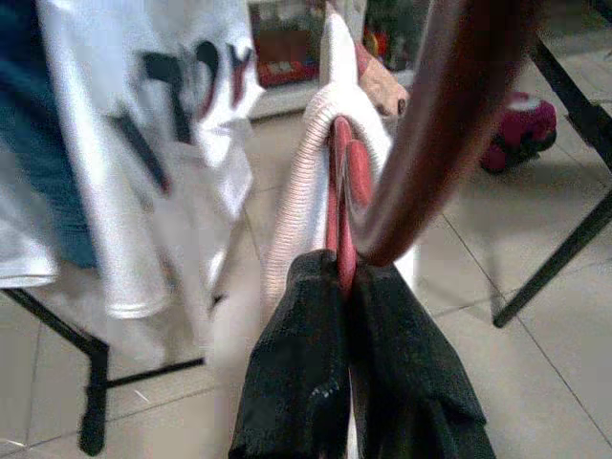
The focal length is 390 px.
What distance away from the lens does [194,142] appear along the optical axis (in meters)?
0.457

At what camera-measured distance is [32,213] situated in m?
0.317

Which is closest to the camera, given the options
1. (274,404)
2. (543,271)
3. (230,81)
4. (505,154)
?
(274,404)

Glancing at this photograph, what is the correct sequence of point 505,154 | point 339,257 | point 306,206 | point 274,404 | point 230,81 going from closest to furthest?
point 274,404 < point 339,257 < point 306,206 < point 230,81 < point 505,154

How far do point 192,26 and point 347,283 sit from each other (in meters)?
0.411

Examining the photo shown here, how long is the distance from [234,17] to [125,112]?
247 mm

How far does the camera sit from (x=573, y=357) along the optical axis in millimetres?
820

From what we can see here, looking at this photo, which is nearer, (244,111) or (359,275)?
(359,275)

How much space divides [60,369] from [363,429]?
98.4cm

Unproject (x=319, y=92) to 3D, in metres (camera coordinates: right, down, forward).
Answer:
(0.004, -0.038, 0.107)

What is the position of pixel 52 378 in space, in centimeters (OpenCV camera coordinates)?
(-54.5, 31.9, 82.7)

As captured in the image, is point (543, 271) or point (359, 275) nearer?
point (359, 275)

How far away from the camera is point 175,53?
377mm

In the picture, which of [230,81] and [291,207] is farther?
[230,81]

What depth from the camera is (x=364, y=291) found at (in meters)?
0.071

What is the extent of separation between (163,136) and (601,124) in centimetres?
64.0

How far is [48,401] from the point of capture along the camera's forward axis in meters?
0.798

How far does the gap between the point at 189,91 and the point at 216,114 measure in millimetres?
81

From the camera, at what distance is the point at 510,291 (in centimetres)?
91.0

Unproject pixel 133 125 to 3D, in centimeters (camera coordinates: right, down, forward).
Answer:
(-14.1, -8.5, 31.5)

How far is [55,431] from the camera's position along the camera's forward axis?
760 millimetres

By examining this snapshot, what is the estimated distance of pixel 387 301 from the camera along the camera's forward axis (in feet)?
0.224

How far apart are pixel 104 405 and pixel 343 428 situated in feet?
2.942
